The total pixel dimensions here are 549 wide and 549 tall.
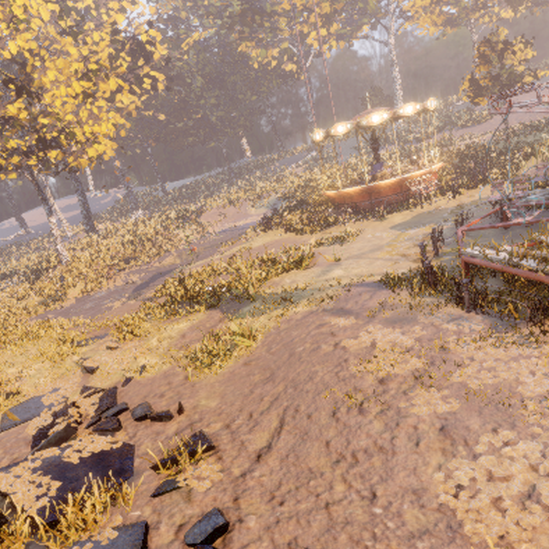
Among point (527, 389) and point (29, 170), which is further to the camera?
point (29, 170)

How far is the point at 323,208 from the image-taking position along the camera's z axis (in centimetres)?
3053

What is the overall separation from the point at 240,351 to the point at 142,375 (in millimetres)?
2649

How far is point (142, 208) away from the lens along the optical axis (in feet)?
252

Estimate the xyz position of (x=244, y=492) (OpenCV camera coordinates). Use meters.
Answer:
(-0.43, 3.16, 6.05)

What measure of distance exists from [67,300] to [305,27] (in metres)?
51.2

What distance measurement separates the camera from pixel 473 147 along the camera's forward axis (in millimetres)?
36150

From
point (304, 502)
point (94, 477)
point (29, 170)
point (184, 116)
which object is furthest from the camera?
point (184, 116)

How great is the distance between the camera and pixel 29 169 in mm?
30905

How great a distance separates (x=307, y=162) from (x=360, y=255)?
165ft

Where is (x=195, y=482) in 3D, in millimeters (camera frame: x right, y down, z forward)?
(-1216, 3227, 6480)

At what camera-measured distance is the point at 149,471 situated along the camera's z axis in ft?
23.2

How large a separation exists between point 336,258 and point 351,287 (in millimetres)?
4101

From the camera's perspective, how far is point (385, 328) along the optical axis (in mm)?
9599

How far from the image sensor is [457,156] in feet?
116

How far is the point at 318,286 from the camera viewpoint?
1425 cm

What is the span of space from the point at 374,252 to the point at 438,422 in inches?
461

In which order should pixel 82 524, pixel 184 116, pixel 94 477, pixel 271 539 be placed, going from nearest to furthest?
1. pixel 271 539
2. pixel 82 524
3. pixel 94 477
4. pixel 184 116

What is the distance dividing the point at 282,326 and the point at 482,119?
145 feet

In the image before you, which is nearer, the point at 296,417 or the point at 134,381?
the point at 296,417

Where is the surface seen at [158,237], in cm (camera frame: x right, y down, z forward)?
(-1027, -301, 3977)

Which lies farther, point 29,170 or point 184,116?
point 184,116

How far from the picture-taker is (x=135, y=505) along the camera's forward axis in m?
6.32
